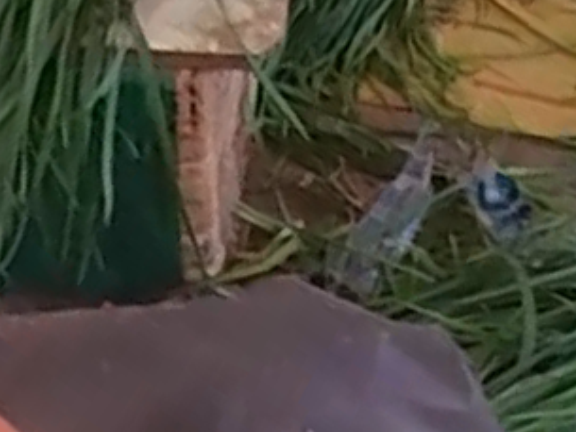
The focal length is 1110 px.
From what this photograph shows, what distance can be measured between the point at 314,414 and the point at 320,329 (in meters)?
0.037

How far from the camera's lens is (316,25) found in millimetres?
1346

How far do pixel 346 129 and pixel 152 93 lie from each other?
400 millimetres

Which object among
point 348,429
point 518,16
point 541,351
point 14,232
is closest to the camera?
point 348,429

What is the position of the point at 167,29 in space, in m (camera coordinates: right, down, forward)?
(-0.096, -0.151, 0.915)

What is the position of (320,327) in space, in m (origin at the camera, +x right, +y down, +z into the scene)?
(0.013, 0.044, 0.445)

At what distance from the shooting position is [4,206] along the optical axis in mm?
798

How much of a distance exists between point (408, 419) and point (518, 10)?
109.6 cm

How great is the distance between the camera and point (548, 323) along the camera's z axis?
0.984 meters

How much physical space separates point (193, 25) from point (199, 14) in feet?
0.049

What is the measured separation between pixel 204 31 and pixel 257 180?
1.013 feet

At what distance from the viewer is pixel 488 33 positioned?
1431 mm

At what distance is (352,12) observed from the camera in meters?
1.391

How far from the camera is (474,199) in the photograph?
1.154 m

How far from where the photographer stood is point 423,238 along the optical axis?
1114 millimetres

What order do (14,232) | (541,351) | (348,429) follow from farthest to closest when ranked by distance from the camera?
(541,351), (14,232), (348,429)

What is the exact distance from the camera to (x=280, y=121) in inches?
49.40

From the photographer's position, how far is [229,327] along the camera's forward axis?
17.46 inches

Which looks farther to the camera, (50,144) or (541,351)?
(541,351)

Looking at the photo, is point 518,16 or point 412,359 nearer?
point 412,359

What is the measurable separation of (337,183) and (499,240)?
0.191 m

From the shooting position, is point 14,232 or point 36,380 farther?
point 14,232

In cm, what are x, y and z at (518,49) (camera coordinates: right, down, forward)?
(29.7, -21.6, 141.2)
